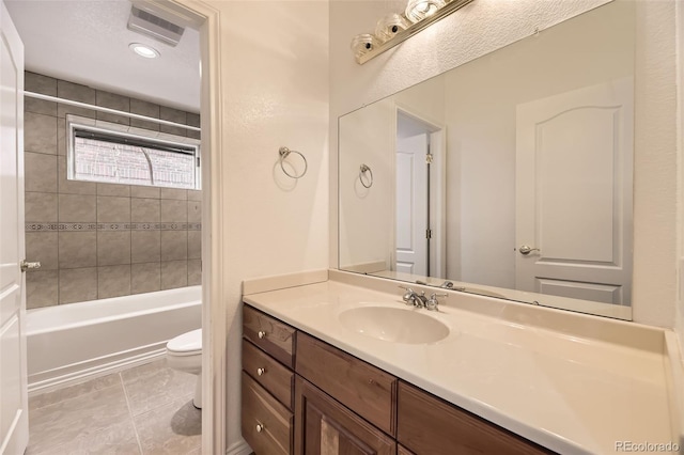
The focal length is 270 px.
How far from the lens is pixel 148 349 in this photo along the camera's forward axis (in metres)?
2.26

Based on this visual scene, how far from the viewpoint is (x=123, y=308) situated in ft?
8.71

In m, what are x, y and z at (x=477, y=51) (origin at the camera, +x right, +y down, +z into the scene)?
(0.52, -0.68, 1.06)

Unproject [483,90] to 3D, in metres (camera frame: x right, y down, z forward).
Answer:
(0.55, -0.54, 1.07)

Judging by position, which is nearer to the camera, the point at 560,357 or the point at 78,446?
the point at 560,357

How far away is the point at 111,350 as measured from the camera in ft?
6.89

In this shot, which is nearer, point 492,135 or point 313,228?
point 492,135

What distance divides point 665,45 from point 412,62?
0.81m

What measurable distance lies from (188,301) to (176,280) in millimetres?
328

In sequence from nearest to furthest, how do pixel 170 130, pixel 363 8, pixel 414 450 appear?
1. pixel 414 450
2. pixel 363 8
3. pixel 170 130

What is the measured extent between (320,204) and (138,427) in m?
1.60

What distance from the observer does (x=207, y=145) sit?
1.19 m

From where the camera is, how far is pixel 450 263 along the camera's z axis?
1.18 metres

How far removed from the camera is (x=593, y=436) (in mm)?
423

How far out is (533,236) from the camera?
38.0 inches

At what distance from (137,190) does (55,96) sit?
95 centimetres

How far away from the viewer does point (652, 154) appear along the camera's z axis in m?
0.71

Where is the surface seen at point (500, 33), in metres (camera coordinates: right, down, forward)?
(0.58, -0.70, 1.00)

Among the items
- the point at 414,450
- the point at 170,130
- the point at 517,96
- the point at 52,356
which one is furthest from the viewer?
the point at 170,130

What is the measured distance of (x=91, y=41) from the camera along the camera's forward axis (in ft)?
6.16

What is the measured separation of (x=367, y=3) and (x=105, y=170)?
2.83m

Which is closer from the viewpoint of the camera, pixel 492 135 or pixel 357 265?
pixel 492 135

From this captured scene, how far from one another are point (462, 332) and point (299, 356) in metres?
0.54
